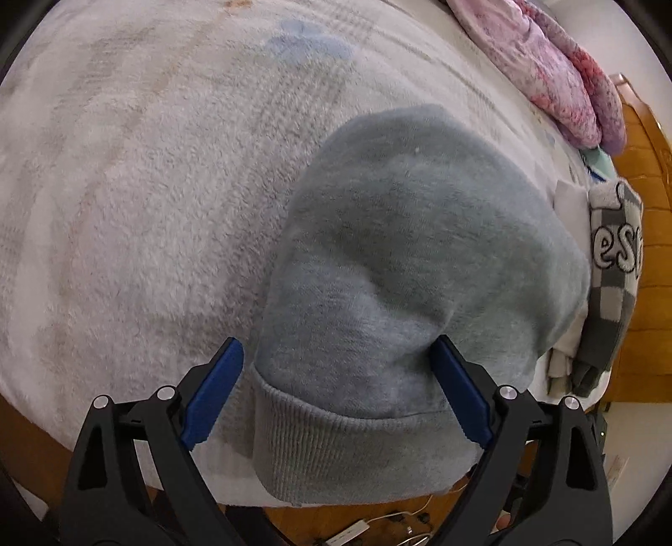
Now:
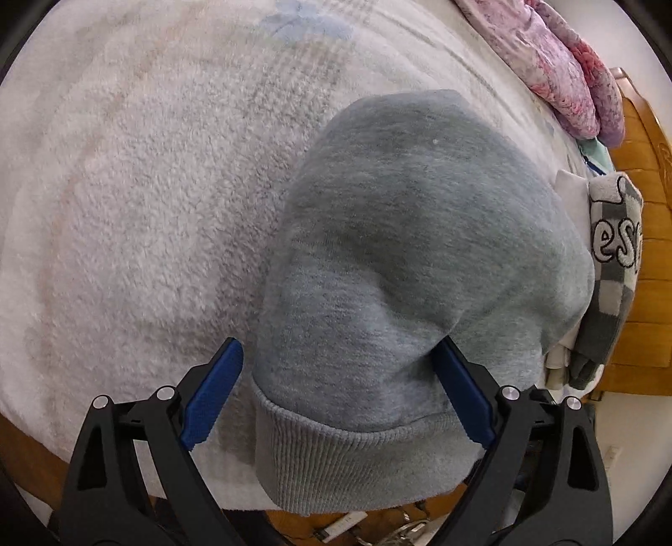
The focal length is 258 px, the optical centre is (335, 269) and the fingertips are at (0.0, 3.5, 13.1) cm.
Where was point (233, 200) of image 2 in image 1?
[242, 209]
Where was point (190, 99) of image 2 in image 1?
[203, 116]
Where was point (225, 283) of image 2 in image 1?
[232, 282]
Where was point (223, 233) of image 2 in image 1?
[232, 237]
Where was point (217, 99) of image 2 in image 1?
[228, 116]
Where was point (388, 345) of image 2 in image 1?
[375, 332]
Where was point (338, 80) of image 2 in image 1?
[339, 99]
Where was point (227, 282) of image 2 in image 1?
[234, 282]
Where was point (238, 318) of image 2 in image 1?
[243, 315]
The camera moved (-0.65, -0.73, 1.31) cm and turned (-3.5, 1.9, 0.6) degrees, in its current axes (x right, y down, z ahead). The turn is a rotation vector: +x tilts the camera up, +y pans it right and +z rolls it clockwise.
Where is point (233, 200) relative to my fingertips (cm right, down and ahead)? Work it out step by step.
Match in image 1: (242, 209)
Lens distortion: small
Corrected for the turn = (242, 209) rotated by (3.5, -1.9, -0.6) degrees = (230, 192)
Shift in y = 192 - 200 = -8 px, too small to triangulate
Depth: about 12.8 cm
Right of the camera: about -5.5 cm
Down from the camera: about -3.7 cm
Offset = (right, down, depth) - fingertips = (-5.5, -3.7, 12.8) - (0.0, 3.5, 13.1) = (-5.5, -7.2, -0.3) cm
Would closing now pinch that exact spot? no
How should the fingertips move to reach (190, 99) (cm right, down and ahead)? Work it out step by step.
Match in image 1: (203, 116)
Lens distortion: too large to triangulate
Depth: about 11.6 cm
Right of the camera: about -9.1 cm
Down from the camera: about -10.7 cm
Offset = (right, down, depth) - fingertips = (-9.1, -10.7, 11.6) - (0.0, 3.5, 13.1) = (-9.1, -14.2, -1.5) cm
Would closing now pinch that exact spot? no
